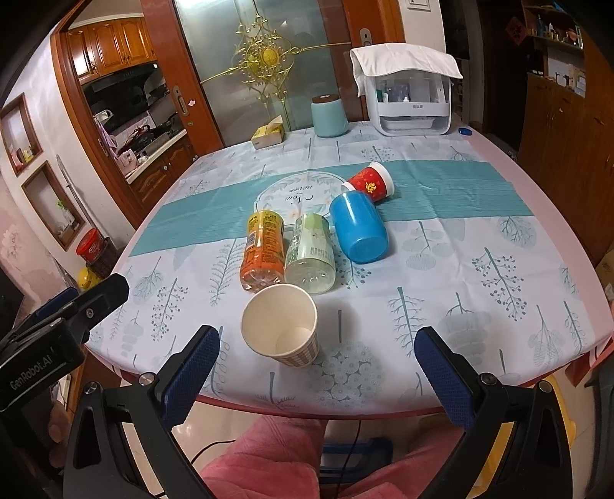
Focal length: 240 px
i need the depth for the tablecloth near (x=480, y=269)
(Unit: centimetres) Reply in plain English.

Seen from the camera, the tablecloth near (x=480, y=269) lies at a depth of 36.1 centimetres.

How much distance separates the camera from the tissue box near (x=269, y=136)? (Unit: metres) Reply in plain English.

The tissue box near (x=269, y=136) lies at roughly 0.905 metres from the camera.

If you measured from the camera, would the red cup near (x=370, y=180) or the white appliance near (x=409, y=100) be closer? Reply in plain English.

Of the red cup near (x=370, y=180) and the white appliance near (x=409, y=100), the camera is closer to the red cup.

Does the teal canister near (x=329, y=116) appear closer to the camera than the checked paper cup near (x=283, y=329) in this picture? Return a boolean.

False

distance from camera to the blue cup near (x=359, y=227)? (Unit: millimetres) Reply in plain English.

The distance between the lens and the blue cup near (x=359, y=227) is 389 millimetres.

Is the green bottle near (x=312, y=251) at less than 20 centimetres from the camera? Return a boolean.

False

